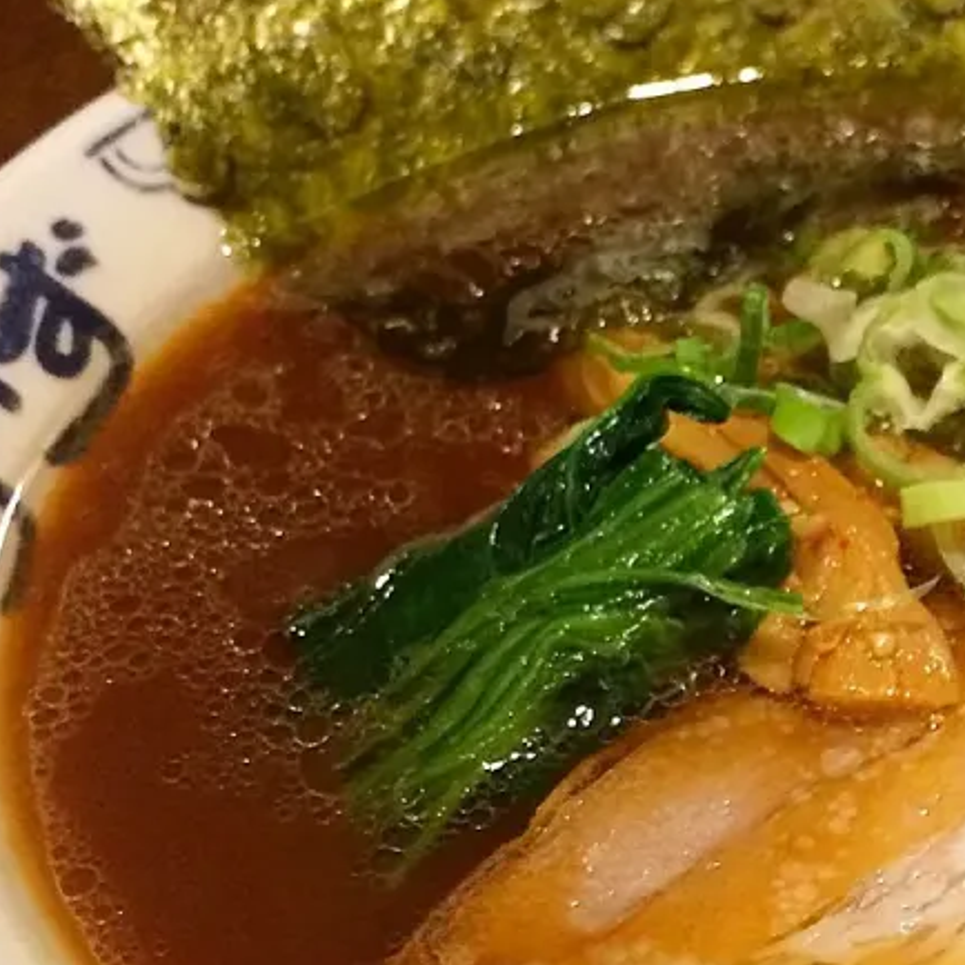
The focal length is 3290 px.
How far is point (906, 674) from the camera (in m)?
0.319
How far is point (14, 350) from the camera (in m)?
0.339
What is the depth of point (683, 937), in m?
0.302
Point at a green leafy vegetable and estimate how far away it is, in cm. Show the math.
Location: (545, 617)
Edges: (345, 768), (759, 461)
Apparent size = √((759 - 345)² + (768 - 461)²) = 515 px
Physical size ≈ 5.0 cm
Distance = focal length × physical size / apparent size = 3290 × 5.0 / 515 = 31.9 cm
